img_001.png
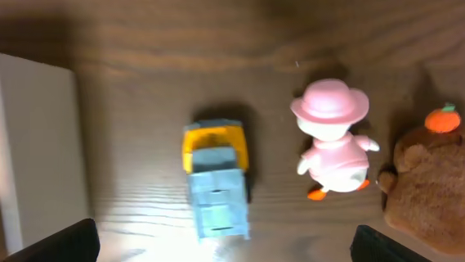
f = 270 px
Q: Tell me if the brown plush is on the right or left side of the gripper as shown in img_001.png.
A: Right
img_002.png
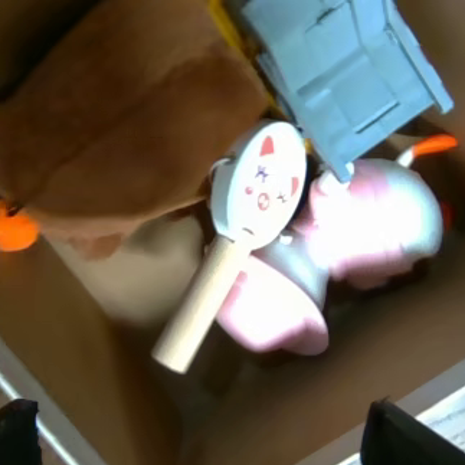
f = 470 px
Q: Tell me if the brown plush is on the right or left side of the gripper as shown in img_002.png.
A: Left
